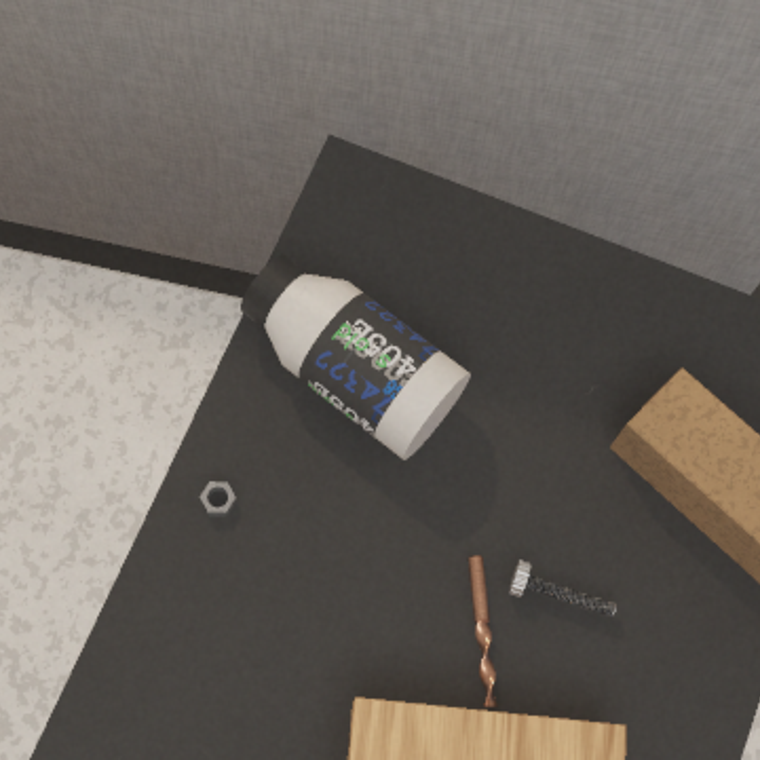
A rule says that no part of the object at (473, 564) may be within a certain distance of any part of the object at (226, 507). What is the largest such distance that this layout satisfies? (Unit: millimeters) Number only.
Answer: 98
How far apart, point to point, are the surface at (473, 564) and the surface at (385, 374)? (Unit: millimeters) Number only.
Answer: 86
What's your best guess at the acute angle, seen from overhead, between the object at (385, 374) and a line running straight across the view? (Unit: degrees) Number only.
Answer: 39
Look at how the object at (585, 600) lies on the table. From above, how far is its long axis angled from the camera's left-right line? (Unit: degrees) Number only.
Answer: 18
